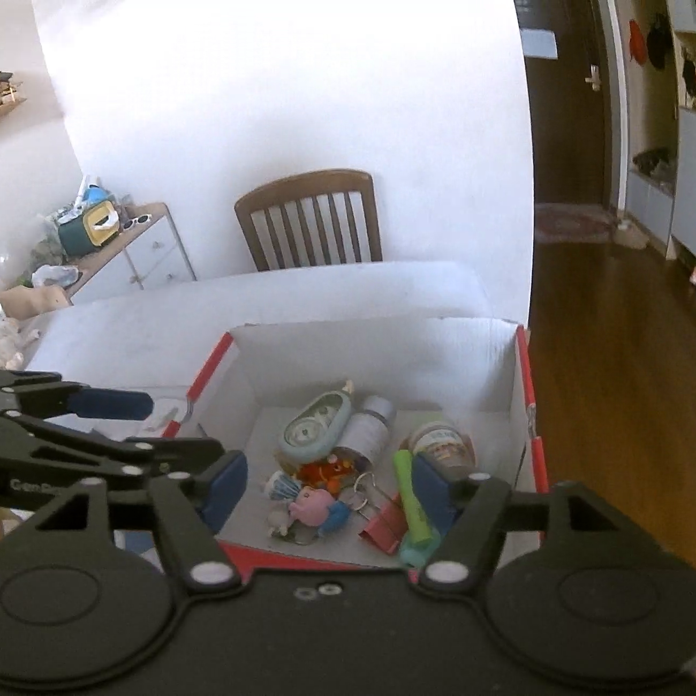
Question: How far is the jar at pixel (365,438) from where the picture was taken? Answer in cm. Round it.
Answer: About 34 cm from the camera.

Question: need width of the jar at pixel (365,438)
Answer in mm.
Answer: Somewhere near 40 mm.

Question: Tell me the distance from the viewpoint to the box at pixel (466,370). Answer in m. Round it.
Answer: 0.35 m from the camera.

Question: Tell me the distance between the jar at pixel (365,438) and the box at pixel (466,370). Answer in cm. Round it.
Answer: It's about 11 cm.

